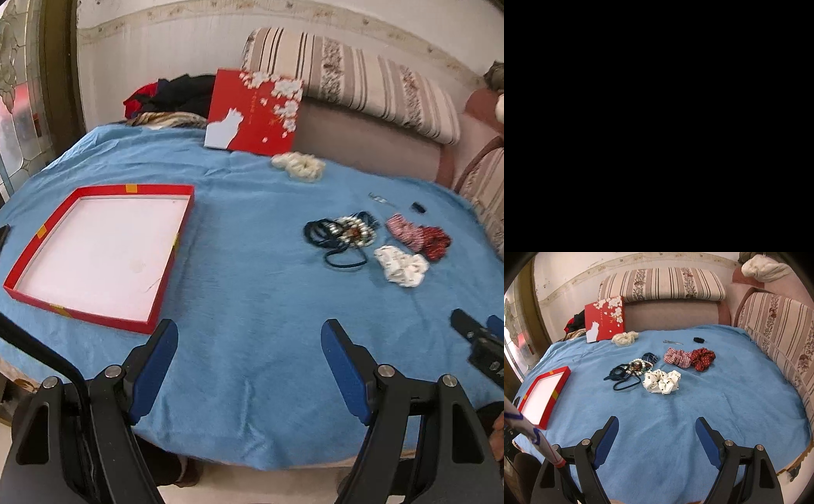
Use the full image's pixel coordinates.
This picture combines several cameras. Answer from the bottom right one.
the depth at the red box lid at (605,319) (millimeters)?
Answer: 505 mm
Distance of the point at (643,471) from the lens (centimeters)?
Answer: 16 cm
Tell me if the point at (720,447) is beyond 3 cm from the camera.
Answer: yes
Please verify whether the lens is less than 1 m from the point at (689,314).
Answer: yes
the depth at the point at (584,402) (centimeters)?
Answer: 28 cm
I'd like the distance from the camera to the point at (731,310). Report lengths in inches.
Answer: 20 in
